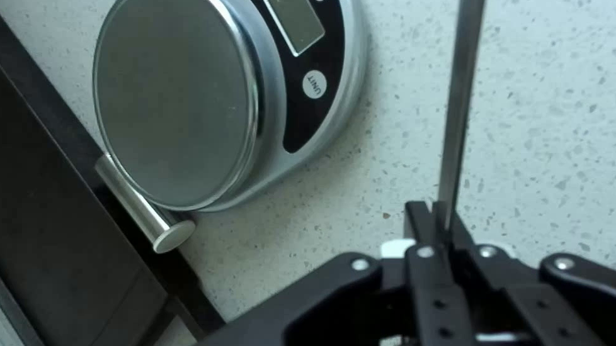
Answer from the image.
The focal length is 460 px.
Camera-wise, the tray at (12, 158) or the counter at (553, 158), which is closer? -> the counter
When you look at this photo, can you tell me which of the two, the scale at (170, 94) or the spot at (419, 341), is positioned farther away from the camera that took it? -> the scale at (170, 94)
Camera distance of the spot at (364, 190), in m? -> approx. 0.274 m
